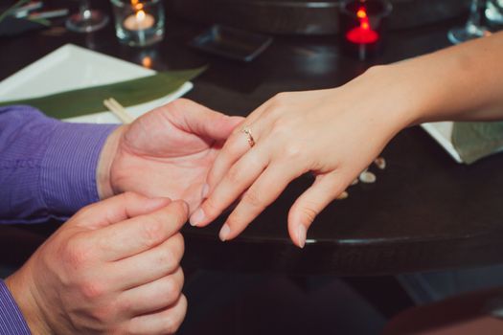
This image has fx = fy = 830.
Do you know how wide the red candle at pixel (362, 30) is?
Answer: Approximately 4.5 centimeters.
For this image, determine the depth of the red candle at pixel (362, 30).
Answer: Approximately 102.9 centimeters.
